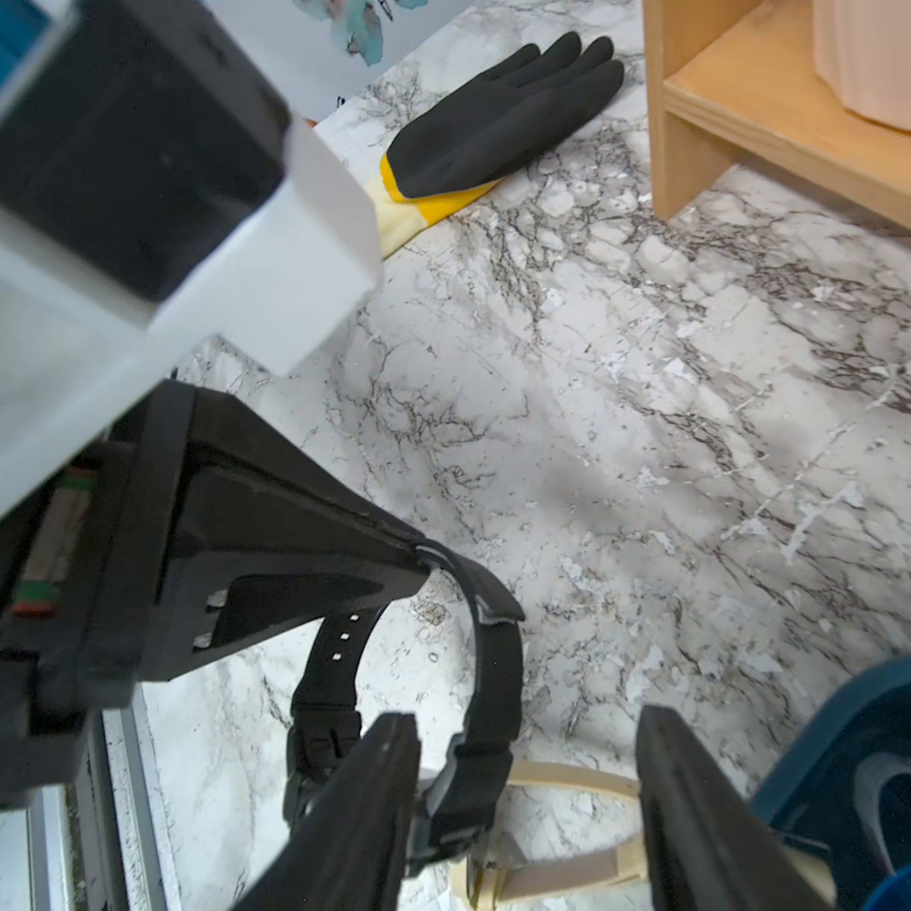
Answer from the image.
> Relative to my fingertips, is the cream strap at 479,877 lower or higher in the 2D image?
Lower.
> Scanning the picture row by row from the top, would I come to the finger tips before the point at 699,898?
Yes.
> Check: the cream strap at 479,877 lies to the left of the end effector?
Yes.
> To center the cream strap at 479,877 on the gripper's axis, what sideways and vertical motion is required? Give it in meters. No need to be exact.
0.01 m to the left / 0.12 m down.
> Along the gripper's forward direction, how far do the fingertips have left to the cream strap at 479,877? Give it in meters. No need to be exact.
Roughly 0.04 m.
